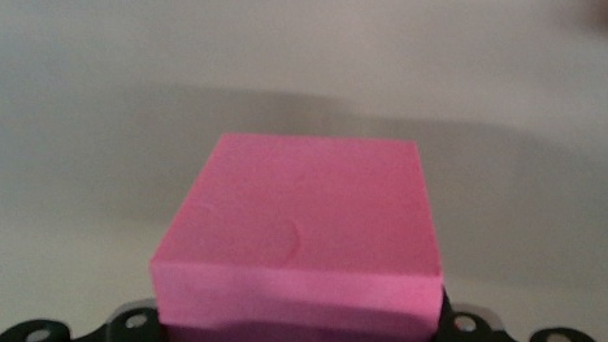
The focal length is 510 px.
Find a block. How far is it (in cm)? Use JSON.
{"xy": [295, 265], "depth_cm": 10.6}
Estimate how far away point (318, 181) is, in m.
0.135
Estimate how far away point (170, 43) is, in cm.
21.1
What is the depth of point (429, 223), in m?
0.123
